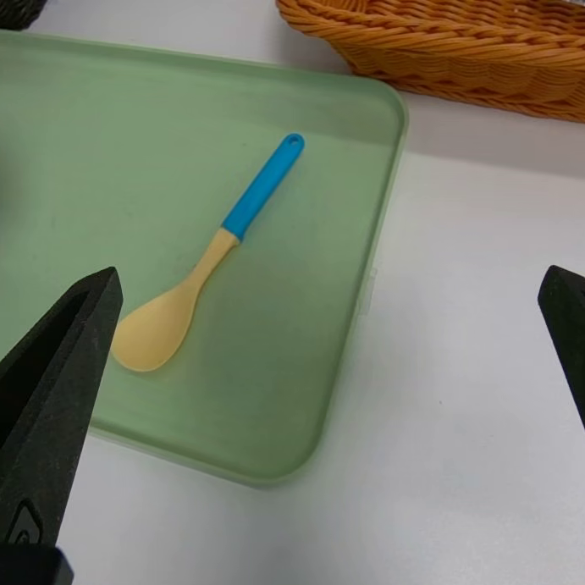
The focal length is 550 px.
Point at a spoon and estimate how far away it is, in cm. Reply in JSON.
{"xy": [151, 333], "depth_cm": 33.4}
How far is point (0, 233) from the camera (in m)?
0.384
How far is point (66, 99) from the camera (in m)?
0.415
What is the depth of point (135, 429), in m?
0.323
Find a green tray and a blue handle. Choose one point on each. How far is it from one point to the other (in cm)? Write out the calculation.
Green tray: at (105, 142), depth: about 39.6 cm
Blue handle: at (286, 153), depth: about 34.6 cm
Gap in the image plane: about 13.2 cm
Depth gap = 39.6 - 34.6 = 5.0 cm
Total distance = sqrt(gap in the image plane^2 + depth gap^2) = sqrt(13.2^2 + 5.0^2) = 14.1 cm
